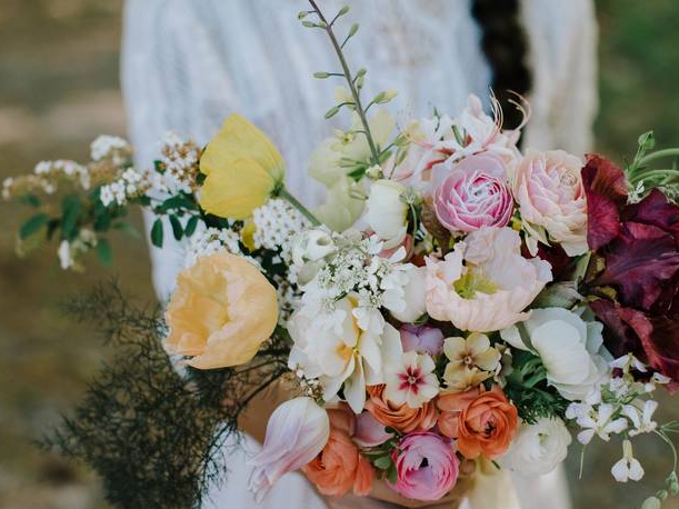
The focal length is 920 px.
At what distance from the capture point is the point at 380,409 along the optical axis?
0.92 metres

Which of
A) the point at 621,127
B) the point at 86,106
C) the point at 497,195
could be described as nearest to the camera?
the point at 497,195

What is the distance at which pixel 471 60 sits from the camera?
157 centimetres

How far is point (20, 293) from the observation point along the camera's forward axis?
4.31 metres

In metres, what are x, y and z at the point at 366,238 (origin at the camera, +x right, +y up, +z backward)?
(0.03, 0.02, -0.93)

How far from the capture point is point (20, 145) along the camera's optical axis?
5738mm

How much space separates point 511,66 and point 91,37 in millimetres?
6658

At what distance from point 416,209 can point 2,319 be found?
11.8 ft

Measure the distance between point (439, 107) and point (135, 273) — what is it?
315 cm

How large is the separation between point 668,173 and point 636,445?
8.50 feet

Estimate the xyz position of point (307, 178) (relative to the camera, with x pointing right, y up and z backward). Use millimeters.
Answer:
(-51, 120, -1456)

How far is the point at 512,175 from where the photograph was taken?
92 cm

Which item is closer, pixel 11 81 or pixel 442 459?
pixel 442 459

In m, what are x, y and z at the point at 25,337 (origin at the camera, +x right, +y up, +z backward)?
(-1.35, -0.36, -4.03)

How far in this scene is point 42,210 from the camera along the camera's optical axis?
132 cm

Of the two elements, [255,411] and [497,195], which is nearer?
[497,195]

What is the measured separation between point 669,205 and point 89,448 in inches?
27.1

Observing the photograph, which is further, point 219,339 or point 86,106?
point 86,106

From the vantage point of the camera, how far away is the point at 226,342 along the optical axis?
2.87 ft

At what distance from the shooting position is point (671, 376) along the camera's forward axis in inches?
34.2

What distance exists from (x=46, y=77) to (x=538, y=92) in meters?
5.84

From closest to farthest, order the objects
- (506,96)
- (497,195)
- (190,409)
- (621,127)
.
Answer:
(497,195) → (190,409) → (506,96) → (621,127)

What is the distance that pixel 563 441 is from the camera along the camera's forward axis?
96cm
